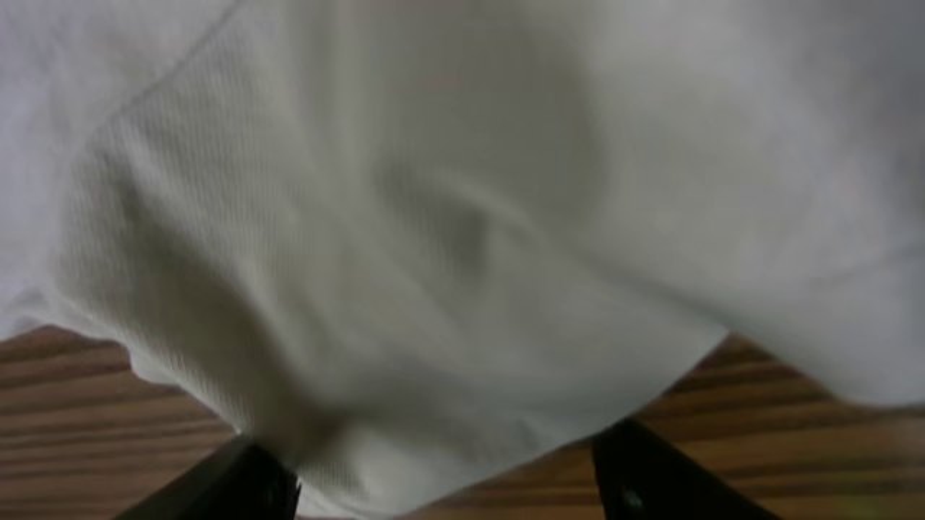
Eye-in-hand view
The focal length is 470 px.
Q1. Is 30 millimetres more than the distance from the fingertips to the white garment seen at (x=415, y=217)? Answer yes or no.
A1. No

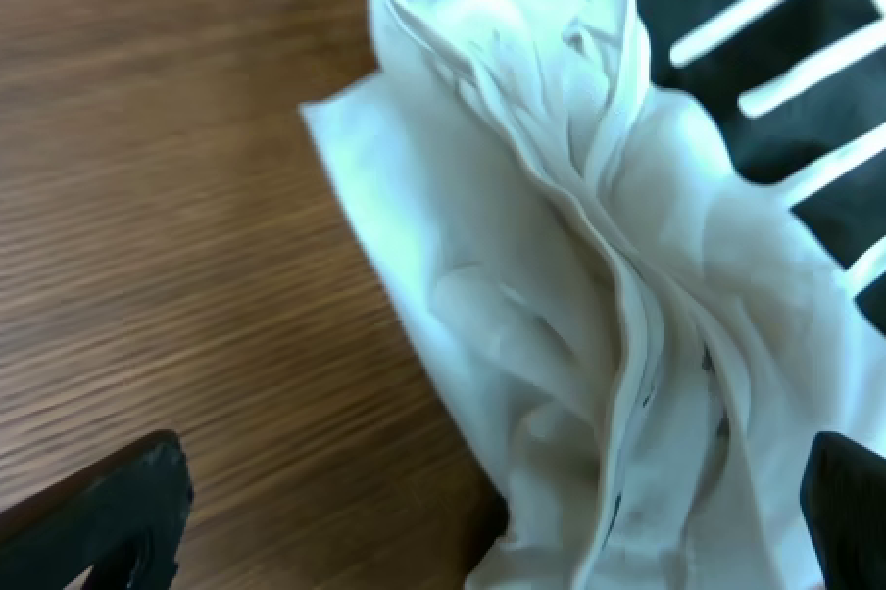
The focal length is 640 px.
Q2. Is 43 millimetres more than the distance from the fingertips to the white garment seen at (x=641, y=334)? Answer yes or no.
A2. No

